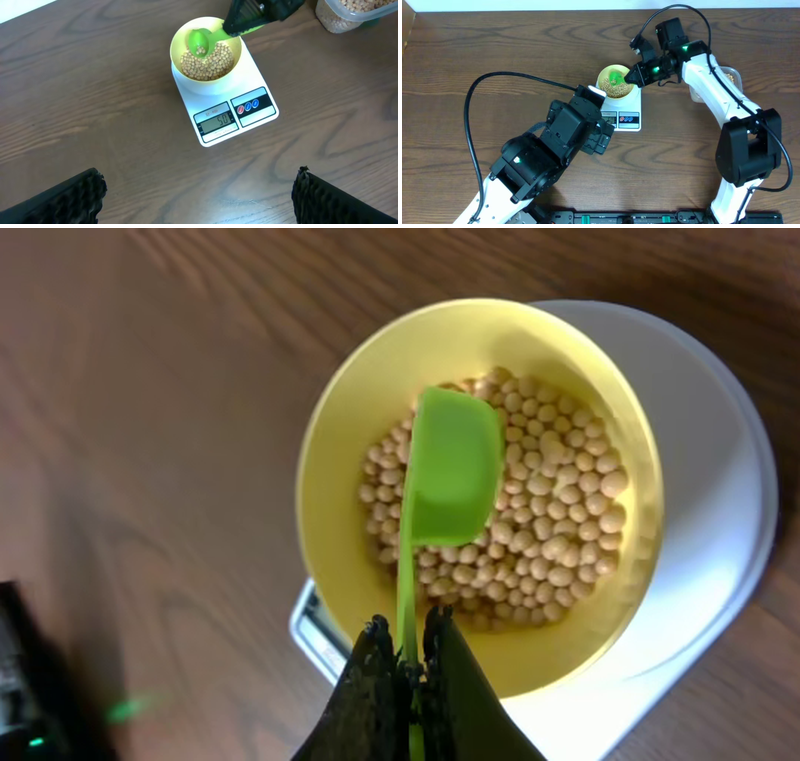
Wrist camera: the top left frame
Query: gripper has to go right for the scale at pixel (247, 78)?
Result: Yep
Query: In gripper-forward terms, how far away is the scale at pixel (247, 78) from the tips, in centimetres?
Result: 29 cm
